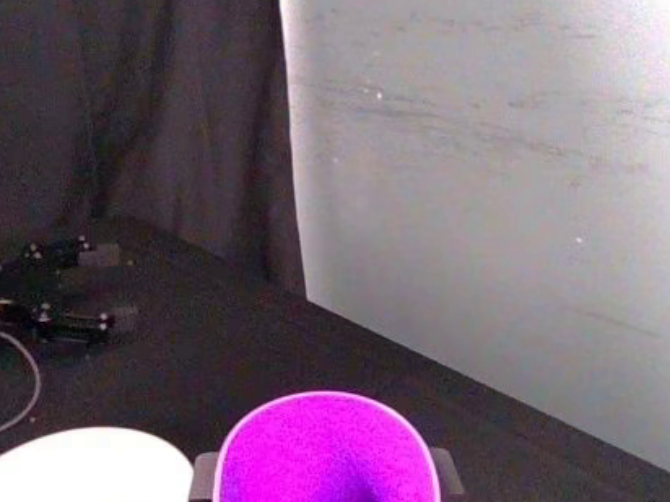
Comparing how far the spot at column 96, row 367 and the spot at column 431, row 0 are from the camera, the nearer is the spot at column 96, row 367.
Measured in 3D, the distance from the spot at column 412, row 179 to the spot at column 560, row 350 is 30.4 centimetres.
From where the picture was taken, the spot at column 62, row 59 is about 85.6 centimetres away.
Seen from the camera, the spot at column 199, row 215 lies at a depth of 106.2 centimetres.
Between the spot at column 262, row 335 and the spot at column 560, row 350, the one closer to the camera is the spot at column 262, row 335.
